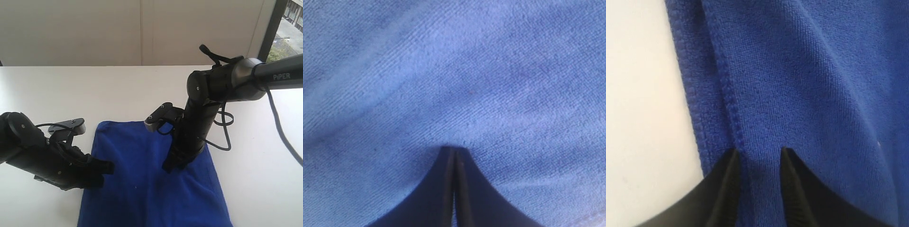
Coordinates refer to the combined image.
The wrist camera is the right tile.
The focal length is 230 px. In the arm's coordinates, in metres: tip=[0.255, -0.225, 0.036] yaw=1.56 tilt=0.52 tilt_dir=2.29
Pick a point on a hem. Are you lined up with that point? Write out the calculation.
Hem: at (730, 100)
Spot straight below the gripper: (754, 161)
Offset right in the picture ≈ -0.013 m
Offset up in the picture ≈ 0.033 m
Picture right, in the arm's axes = (cos(yaw), sin(yaw)) = (cos(1.56), sin(1.56)) = (0.011, 1.000)
Picture up, in the arm's axes = (-sin(yaw), cos(yaw)) = (-1.000, 0.011)
Move = offset right · picture right + offset up · picture up = -0.013 · (0.011, 1.000) + 0.033 · (-1.000, 0.011) = (-0.033, -0.013) m
New position = tip + move = (0.255, -0.225) + (-0.033, -0.013) = (0.222, -0.238) m
Length of the move = √((-0.033)² + (-0.013)²) = 0.035 m
Lined up (within 0.02 m)? 0.035 ≥ 0.02, so no
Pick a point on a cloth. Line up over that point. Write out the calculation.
Cloth: at (804, 85)
Spot straight below the gripper: (754, 161)
Offset right in the picture ≈ 0.030 m
Offset up in the picture ≈ 0.041 m
Picture right, in the arm's axes = (cos(yaw), sin(yaw)) = (cos(1.56), sin(1.56)) = (0.011, 1.000)
Picture up, in the arm's axes = (-sin(yaw), cos(yaw)) = (-1.000, 0.011)
Move = offset right · picture right + offset up · picture up = 0.030 · (0.011, 1.000) + 0.041 · (-1.000, 0.011) = (-0.041, 0.030) m
New position = tip + move = (0.255, -0.225) + (-0.041, 0.030) = (0.214, -0.195) m
Length of the move = √((-0.041)² + 0.030²) = 0.051 m
Lined up before moving (within 0.02 m)? 0.051 ≥ 0.02, so no
